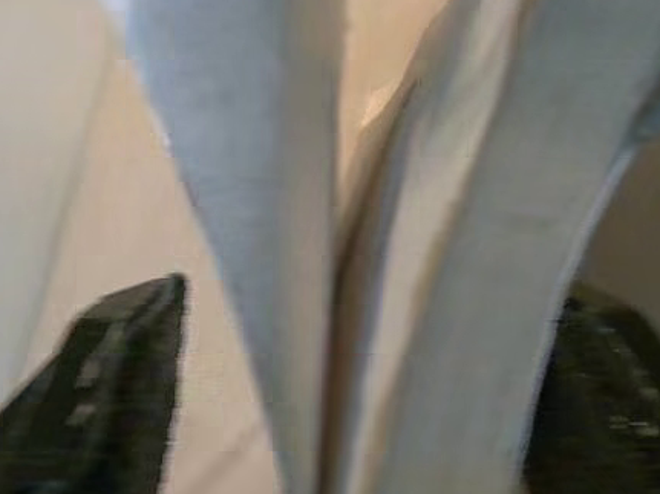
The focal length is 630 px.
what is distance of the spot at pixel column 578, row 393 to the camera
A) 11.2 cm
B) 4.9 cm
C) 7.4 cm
C

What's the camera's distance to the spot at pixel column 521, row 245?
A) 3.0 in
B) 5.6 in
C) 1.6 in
A

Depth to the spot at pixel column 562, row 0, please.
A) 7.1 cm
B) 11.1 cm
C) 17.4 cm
A

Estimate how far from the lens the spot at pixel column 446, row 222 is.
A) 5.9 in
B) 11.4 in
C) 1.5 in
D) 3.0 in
D

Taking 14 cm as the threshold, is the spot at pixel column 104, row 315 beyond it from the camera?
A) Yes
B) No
B

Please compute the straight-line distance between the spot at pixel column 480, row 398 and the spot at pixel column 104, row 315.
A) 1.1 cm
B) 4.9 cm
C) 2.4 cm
B

